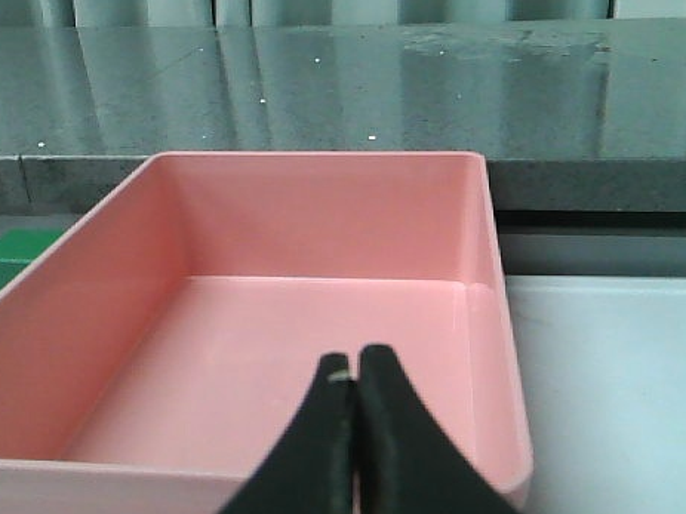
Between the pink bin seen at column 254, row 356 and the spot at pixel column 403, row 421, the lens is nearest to the spot at pixel column 403, row 421.
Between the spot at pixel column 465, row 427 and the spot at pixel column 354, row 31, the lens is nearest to the spot at pixel column 465, row 427.
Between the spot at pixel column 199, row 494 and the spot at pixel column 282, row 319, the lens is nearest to the spot at pixel column 199, row 494.
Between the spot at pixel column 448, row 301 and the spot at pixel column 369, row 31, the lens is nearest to the spot at pixel column 448, row 301.
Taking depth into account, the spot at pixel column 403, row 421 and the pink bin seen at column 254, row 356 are 38.3 centimetres apart.
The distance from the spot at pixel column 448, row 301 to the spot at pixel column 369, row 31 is 60.0 centimetres.
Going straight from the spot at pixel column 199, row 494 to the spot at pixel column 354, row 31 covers 85.8 centimetres.
